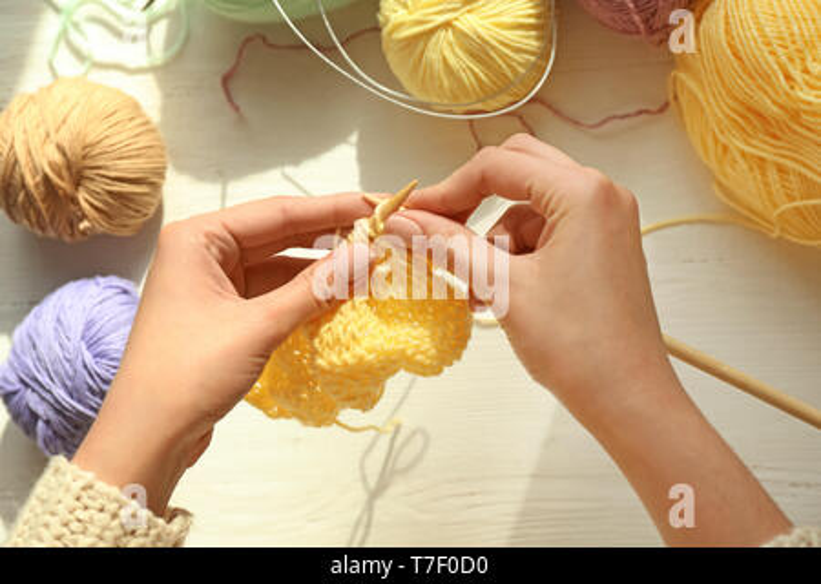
<question>What does the knitted yellow swatch measure across, in cm? Tell me briefly.</question>
<answer>roughly 10.5 cm</answer>
<question>What distance is the knitted yellow swatch from the camera at, in cm? Tell me briefly.</question>
<answer>52.2 cm or so.</answer>
